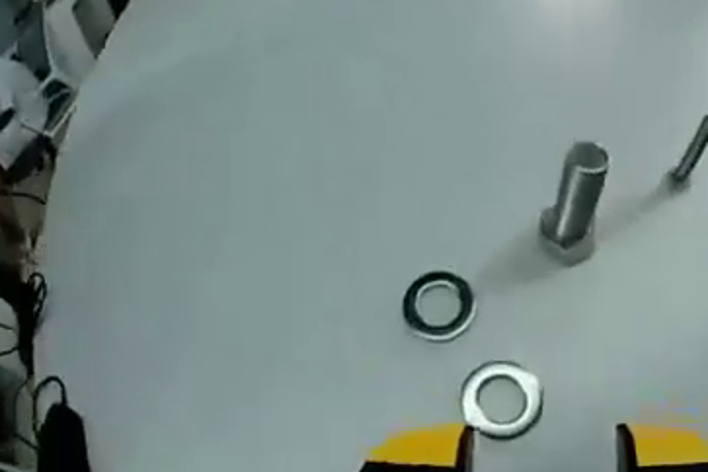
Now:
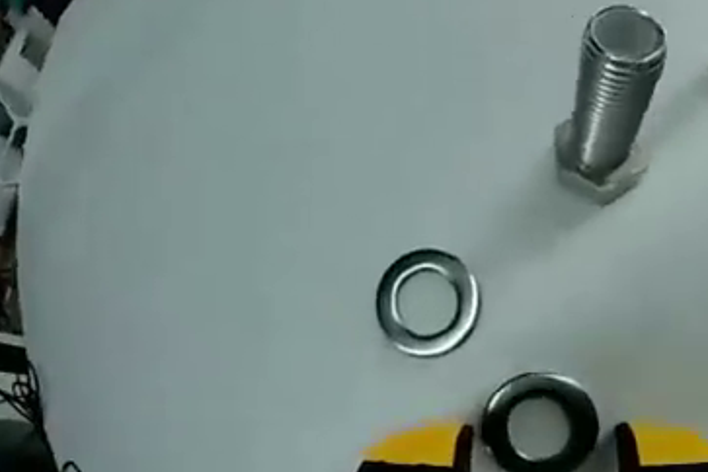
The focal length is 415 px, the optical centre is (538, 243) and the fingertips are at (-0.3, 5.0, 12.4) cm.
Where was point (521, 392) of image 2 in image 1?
[493, 375]
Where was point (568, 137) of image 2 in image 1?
[550, 218]
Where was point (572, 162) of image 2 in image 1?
[550, 234]
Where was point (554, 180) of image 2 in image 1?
[536, 242]
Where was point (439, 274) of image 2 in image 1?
[451, 289]
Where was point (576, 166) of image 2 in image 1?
[552, 236]
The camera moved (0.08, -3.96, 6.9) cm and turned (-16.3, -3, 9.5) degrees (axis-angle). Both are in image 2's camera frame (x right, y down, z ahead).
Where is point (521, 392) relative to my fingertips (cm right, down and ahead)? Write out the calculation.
In image 1: (493, 375)
Lens distortion: small
Without the rotation = (493, 375) rotated by (16.3, 3, -9.5) degrees = (528, 256)
Parallax in y = 256 - 392 = -136 px
Pixels from centre = 256 - 243 = 13 px
Depth = (focal length × move down - pixels from centre × move ahead) / parallax = (415 × (-3.96) - 13 × 6.9) / (-136) = (-1643.4 - 89.7) / (-136) = -1733.1 / (-136) = 12.7 cm
Right of the camera ≈ -0.5 cm
Down from the camera ≈ 4.8 cm
From the fingertips = (right, down, depth) - fingertips = (-0.5, 4.8, 12.7) - (-0.3, 5.0, 12.4) = (-0.2, -0.2, 0.3) cm
Would the fingertips close on that exact spot? yes
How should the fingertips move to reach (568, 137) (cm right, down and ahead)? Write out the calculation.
In image 1: (550, 218)
Lens distortion: small
Without the rotation = (550, 218) rotated by (16.3, 3, -9.5) degrees = (558, 91)
Parallax in y = 91 - 137 = -46 px
Pixels from centre = 91 - 243 = -152 px
Depth = (focal length × move down - pixels from centre × move ahead) / parallax = (415 × (-3.96) - (-152) × 6.9) / (-46) = (-1643.4 - (-1048.8)) / (-46) = -594.6 / (-46) = 12.9 cm
Right of the camera ≈ 1.0 cm
Down from the camera ≈ -3.4 cm
From the fingertips = (right, down, depth) - fingertips = (1.0, -3.4, 12.9) - (-0.3, 5.0, 12.4) = (1.3, -8.4, 0.5) cm
Would the fingertips close on that exact spot? no
